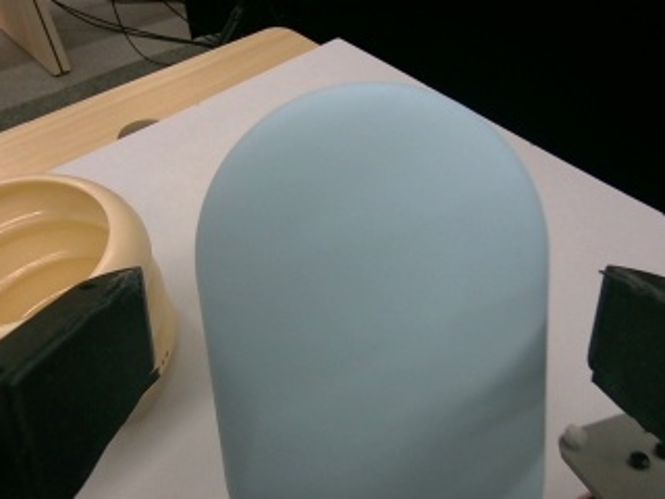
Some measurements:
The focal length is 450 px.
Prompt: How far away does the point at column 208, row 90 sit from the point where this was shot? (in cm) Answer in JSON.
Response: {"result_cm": 46.5}

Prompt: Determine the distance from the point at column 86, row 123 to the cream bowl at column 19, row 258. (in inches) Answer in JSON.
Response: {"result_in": 9.3}

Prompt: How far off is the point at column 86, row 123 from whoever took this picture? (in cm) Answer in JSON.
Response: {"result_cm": 42.4}

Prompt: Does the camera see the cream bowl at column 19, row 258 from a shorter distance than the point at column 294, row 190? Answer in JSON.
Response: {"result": false}

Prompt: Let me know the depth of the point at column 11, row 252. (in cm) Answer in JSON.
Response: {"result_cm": 22.9}

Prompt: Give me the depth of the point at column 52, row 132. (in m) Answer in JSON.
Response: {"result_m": 0.412}

